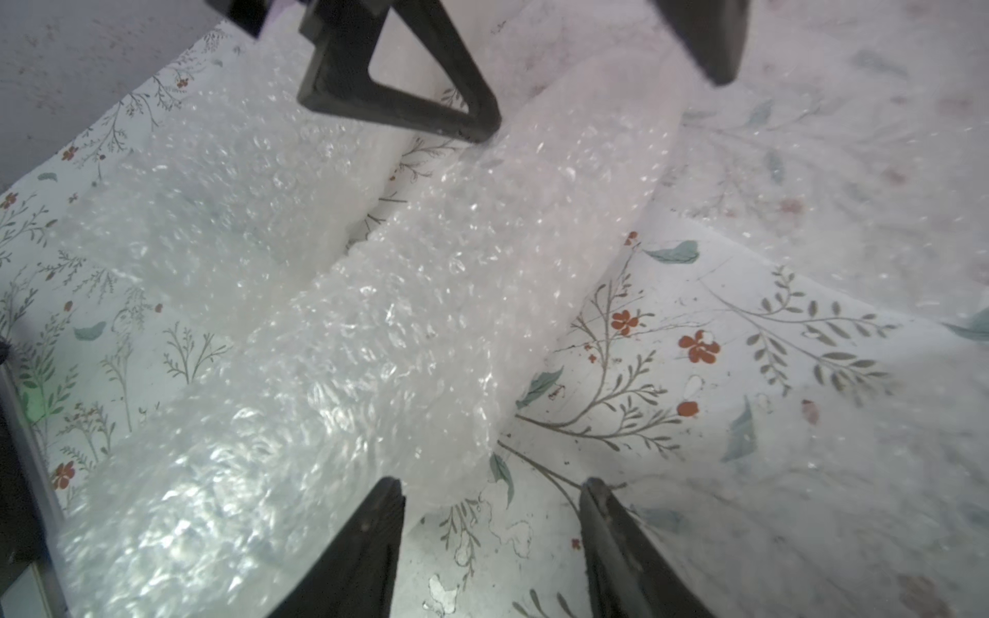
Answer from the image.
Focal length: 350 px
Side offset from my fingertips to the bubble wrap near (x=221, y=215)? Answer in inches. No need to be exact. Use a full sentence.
With respect to the gripper tips, the lateral displacement of the bubble wrap near (x=221, y=215) is 5 in left.
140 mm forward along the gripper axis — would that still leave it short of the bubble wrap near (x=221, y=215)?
Nope
